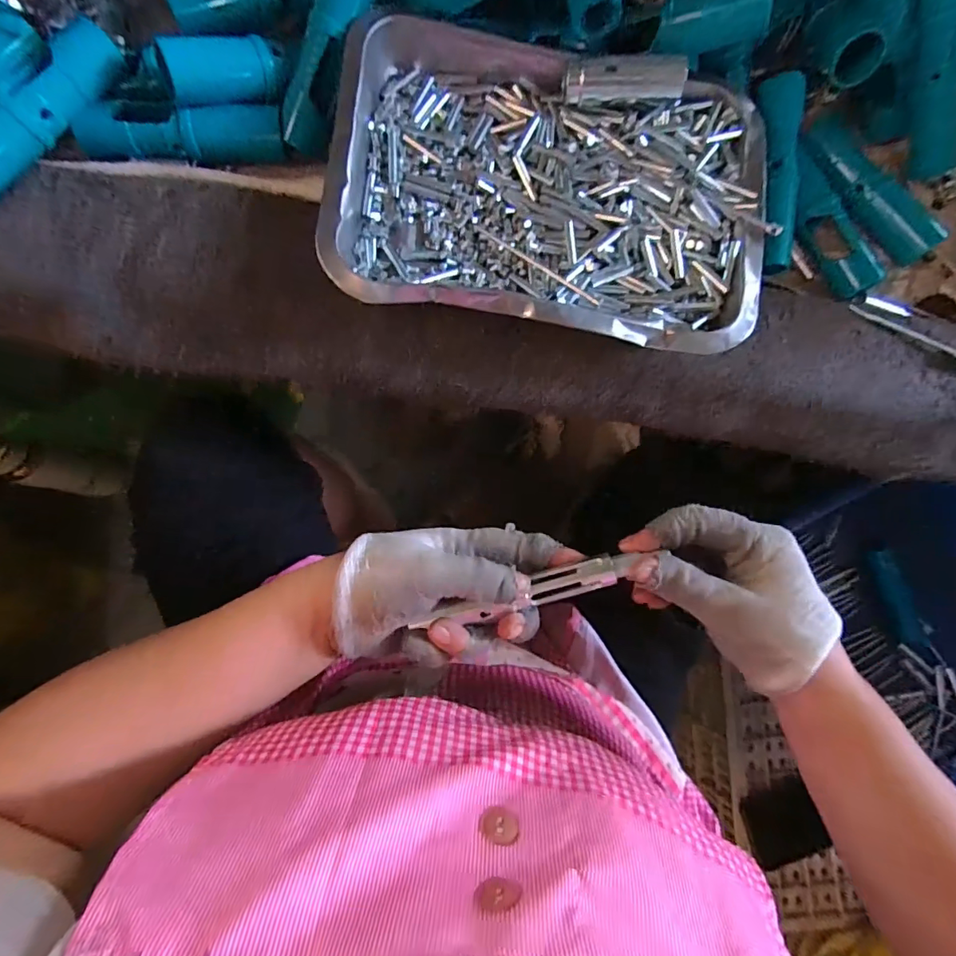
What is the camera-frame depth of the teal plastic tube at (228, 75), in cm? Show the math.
Edge pixels: (160, 69), (285, 60)
Physical size across the view ≈ 7.1 cm
Size in pixels = √((285 − 160)² + (69 − 60)²) = 125 px
Focal length ≈ 490 px
Distance = focal length × physical size / size in pixels = 490 × 7.1 / 125 = 27.8 cm
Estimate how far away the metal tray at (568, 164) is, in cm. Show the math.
Edge pixels: (327, 155), (767, 226)
Physical size across the view ≈ 26.6 cm
Size in pixels = √((767 − 327)² + (226 − 155)²) = 446 px
Distance = focal length × physical size / size in pixels = 490 × 26.6 / 446 = 29.2 cm
